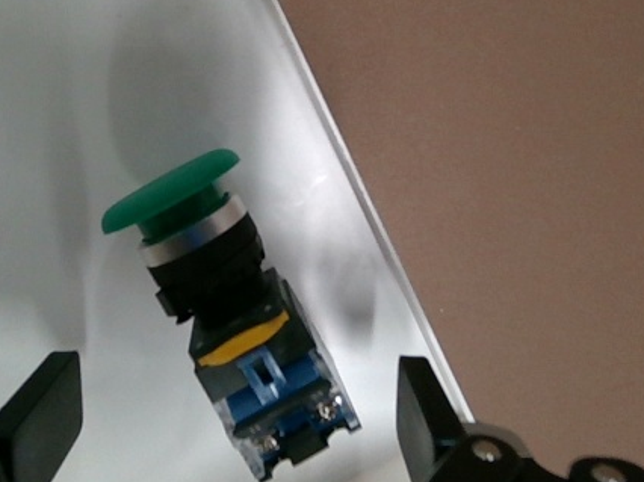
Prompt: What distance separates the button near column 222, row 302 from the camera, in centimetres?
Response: 14.2 cm

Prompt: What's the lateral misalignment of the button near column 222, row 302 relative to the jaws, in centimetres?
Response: left 0.4 cm

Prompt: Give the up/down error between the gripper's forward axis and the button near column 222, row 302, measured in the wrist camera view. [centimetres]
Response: up 2.8 cm

